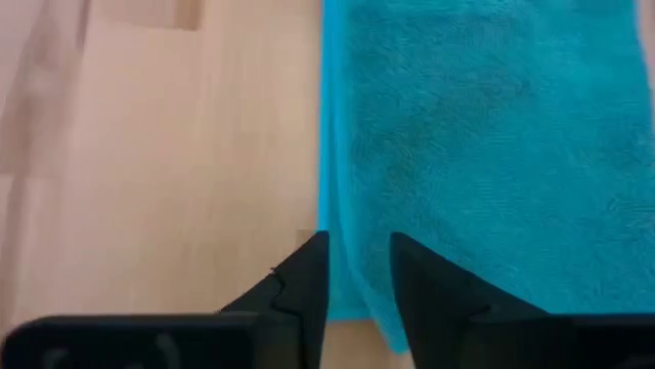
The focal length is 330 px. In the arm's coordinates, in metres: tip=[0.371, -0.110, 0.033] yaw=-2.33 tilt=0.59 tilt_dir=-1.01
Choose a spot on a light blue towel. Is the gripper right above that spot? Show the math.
Light blue towel: pixel (487, 137)
Spot straight below the gripper: (352, 247)
Offset right in the image ≈ 0.056 m
Offset up in the image ≈ 0.043 m
Image right, in the arm's axes = (cos(yaw), sin(yaw)) = (cos(-2.33), sin(-2.33)) = (-0.688, -0.725)
Image up, in the arm's axes = (-sin(yaw), cos(yaw)) = (0.725, -0.688)
Move = offset right × image right + offset up × image up = 0.056 × (-0.688, -0.725) + 0.043 × (0.725, -0.688) = (-0.007, -0.070) m
Target = tip + move = (0.371, -0.110) + (-0.007, -0.070) = (0.364, -0.180) m
Distance to move = √((-0.007)² + (-0.070)²) = 0.070 m
Lined up (within 0.02 m)? 0.070 ≥ 0.02, so no
